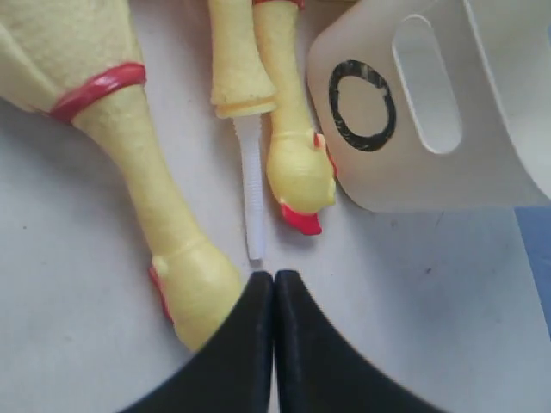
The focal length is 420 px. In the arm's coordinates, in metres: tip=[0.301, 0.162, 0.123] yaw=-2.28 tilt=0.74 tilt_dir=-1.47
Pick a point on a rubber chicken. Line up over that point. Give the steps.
Rubber chicken: pixel (71, 66)
Where the gripper would land: (131, 275)
Offset right in the image ≈ -0.046 m
Offset up in the image ≈ 0.092 m
Image right, in the arm's axes = (cos(yaw), sin(yaw)) = (cos(-2.28), sin(-2.28)) = (-0.651, -0.759)
Image up, in the arm's axes = (-sin(yaw), cos(yaw)) = (0.759, -0.651)
Move = offset right × image right + offset up × image up = -0.046 × (-0.651, -0.759) + 0.092 × (0.759, -0.651) = (0.100, -0.025) m
Goal = tip + move = (0.301, 0.162) + (0.100, -0.025) = (0.401, 0.137) m
Distance to move = √(0.100² + (-0.025)²) = 0.103 m
Lined up to begin with (within 0.02 m)? 0.103 ≥ 0.02, so no
